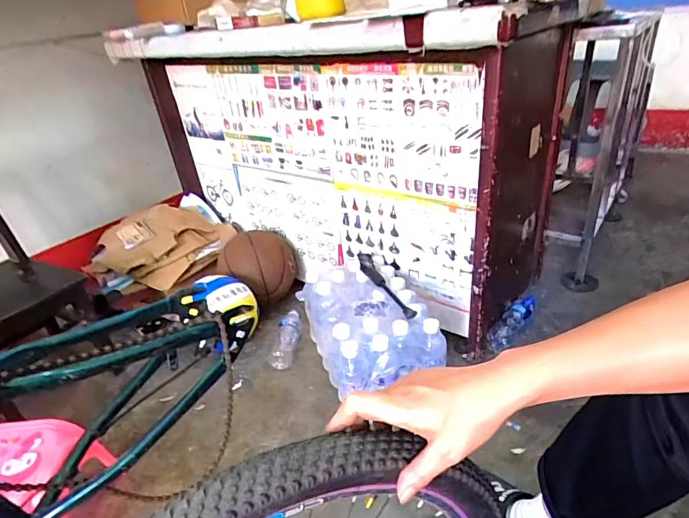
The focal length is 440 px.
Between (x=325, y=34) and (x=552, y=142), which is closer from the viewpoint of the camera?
(x=325, y=34)

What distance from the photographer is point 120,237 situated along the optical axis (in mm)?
1402

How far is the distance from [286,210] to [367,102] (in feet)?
1.546

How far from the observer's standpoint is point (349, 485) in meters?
0.351

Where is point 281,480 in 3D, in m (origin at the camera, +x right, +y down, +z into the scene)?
(-0.049, 0.170, 0.325)

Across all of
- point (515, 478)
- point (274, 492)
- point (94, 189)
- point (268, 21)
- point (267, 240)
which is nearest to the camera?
point (274, 492)

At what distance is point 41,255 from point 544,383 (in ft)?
5.033

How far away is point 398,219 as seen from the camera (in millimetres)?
1096

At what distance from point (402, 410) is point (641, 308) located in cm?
21.9

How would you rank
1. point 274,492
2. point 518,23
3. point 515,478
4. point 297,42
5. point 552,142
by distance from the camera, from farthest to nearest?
1. point 552,142
2. point 297,42
3. point 515,478
4. point 518,23
5. point 274,492

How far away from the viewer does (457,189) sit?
0.953m

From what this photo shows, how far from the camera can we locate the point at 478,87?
83.5 centimetres

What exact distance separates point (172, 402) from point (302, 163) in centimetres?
70.9

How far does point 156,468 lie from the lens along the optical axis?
91.5cm

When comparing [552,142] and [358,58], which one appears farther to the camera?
[552,142]

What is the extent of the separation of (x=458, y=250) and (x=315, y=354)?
485 mm

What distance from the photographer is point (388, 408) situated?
359mm

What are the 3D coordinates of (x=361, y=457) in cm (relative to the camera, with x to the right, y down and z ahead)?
(1.4, 16.5, 35.2)

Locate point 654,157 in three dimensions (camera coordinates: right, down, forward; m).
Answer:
(1.463, -0.473, 2.055)

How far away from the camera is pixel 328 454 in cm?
34.4

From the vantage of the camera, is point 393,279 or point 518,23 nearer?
point 518,23

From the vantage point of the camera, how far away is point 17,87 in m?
1.324

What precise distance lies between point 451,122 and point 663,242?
1114 mm
